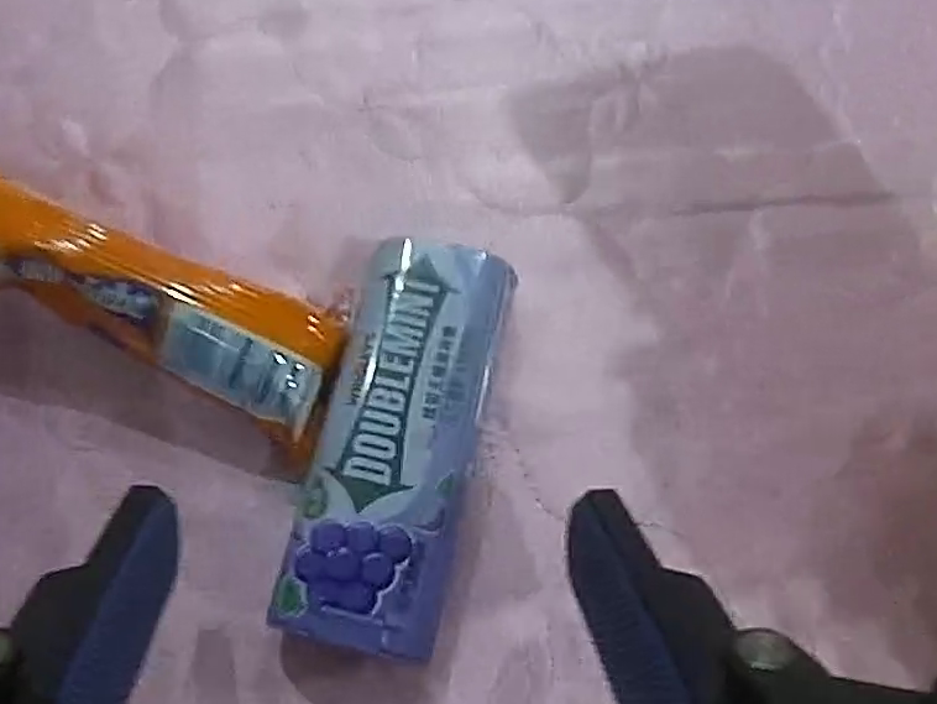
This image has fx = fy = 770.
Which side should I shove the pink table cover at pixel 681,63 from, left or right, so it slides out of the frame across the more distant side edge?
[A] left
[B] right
[B] right
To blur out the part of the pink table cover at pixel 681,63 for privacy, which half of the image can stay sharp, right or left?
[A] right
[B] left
[B] left
